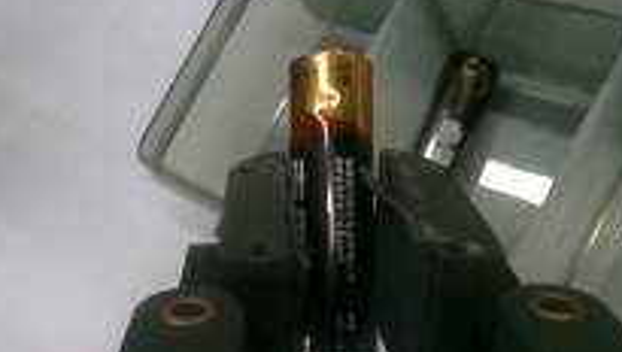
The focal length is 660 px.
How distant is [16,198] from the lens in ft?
0.807

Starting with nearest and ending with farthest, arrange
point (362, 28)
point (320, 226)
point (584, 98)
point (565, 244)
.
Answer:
point (320, 226), point (565, 244), point (584, 98), point (362, 28)

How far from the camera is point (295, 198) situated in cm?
10.3

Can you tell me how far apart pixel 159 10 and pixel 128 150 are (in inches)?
2.18

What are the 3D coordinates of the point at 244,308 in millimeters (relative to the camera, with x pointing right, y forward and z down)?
(-8, 76, 15)

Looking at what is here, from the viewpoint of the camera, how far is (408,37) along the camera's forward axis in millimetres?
153

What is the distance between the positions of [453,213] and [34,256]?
0.620ft

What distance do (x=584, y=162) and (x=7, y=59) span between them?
9.50 inches

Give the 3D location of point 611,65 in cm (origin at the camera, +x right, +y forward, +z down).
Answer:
(6.3, 14.2, -2.3)

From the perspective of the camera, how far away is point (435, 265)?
0.248ft

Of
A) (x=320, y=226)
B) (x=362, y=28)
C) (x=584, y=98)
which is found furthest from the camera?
(x=362, y=28)

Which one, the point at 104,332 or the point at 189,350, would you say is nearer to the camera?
the point at 189,350

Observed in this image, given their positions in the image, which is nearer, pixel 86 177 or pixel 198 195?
pixel 198 195

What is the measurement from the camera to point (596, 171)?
0.136 m

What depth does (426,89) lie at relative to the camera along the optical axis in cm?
16.8

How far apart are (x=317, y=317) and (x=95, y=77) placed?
0.180 metres

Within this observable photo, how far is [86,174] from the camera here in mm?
233

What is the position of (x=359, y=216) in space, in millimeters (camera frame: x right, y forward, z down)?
(7, 101, 6)

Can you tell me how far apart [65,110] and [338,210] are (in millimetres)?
181

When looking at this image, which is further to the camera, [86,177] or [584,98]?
[86,177]

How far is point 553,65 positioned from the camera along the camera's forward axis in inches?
6.12

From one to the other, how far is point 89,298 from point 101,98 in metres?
0.076

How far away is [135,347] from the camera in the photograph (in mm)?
65
